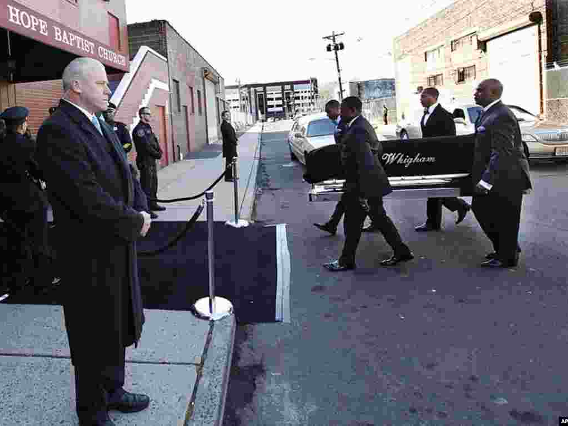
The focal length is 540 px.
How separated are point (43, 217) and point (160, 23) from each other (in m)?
18.0

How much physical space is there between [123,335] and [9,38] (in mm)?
6925

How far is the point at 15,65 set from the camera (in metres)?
9.06

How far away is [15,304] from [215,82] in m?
35.4

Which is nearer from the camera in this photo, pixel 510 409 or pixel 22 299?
pixel 510 409

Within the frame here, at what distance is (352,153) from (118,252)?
366 cm

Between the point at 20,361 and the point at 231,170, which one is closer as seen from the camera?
the point at 20,361

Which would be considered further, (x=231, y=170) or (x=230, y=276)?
(x=231, y=170)

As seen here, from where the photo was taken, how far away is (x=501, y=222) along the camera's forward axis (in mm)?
5870

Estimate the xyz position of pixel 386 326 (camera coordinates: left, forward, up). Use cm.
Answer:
(-88, 459, -97)

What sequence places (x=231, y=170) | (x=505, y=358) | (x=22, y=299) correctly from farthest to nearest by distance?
(x=231, y=170) → (x=22, y=299) → (x=505, y=358)

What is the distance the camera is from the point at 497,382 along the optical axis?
356cm

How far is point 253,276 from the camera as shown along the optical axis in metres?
5.95

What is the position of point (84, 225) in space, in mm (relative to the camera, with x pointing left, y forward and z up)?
(951, 2563, -58)

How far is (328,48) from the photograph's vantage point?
4565cm

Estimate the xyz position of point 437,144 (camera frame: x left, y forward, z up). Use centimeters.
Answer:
(-204, 720, 91)

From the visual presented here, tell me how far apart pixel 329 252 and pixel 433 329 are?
266 centimetres

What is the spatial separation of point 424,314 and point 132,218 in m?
3.09

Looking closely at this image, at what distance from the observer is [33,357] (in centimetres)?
377

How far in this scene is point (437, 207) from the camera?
7921 millimetres

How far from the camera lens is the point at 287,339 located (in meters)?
4.40

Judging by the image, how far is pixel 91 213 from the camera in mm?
2485

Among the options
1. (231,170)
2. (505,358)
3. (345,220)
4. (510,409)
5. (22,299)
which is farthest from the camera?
(231,170)
